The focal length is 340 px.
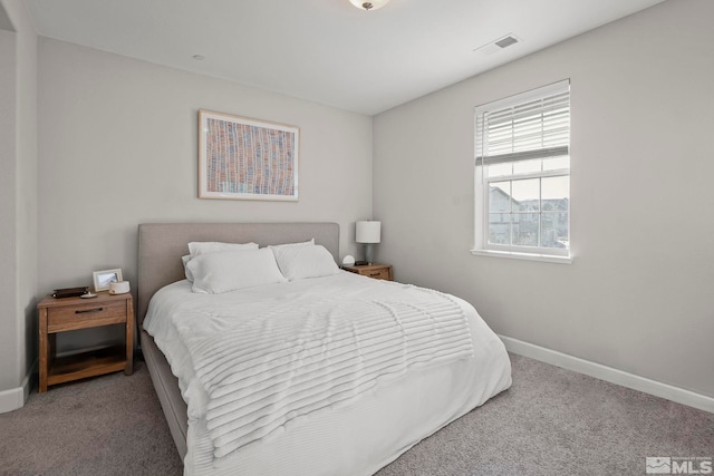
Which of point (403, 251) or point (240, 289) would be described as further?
point (403, 251)

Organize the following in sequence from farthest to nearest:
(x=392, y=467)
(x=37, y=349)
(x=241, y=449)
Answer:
1. (x=37, y=349)
2. (x=392, y=467)
3. (x=241, y=449)

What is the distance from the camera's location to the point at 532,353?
9.71 feet

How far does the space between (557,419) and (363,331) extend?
1352 mm

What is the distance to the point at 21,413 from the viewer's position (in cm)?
209

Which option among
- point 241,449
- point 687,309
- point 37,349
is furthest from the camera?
point 37,349

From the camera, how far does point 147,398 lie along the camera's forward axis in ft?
7.44

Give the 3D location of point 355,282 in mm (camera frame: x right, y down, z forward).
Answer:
(-15, 390, 2977)

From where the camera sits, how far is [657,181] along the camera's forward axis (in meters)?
2.28

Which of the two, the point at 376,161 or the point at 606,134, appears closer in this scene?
the point at 606,134

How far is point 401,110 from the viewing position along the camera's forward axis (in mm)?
4152

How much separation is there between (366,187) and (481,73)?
6.27 feet

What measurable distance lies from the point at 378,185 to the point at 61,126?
320cm

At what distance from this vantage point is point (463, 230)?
347 cm

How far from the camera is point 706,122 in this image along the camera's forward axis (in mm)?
2086

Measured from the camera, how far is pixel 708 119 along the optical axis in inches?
81.8

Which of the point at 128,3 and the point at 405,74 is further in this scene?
the point at 405,74

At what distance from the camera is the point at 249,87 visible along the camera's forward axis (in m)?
3.58

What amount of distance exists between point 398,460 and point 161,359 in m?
1.57

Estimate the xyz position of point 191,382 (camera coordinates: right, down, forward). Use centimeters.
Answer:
(-68, 60, 140)

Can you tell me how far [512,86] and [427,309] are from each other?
226 centimetres

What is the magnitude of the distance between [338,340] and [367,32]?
2.26m

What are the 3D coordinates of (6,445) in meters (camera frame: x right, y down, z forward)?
(-1.83, 1.08, 1.78)
